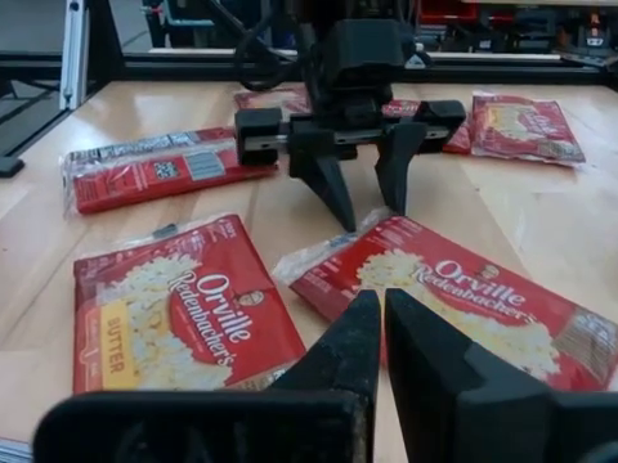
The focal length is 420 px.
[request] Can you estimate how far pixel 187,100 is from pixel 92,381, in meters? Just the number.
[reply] 0.399
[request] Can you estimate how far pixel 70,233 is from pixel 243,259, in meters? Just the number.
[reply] 0.139
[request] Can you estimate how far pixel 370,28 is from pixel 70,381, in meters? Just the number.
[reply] 0.257
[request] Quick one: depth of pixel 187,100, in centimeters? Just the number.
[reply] 51.8
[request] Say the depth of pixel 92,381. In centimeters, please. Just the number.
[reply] 19.4
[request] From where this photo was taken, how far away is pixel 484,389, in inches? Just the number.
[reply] 2.2
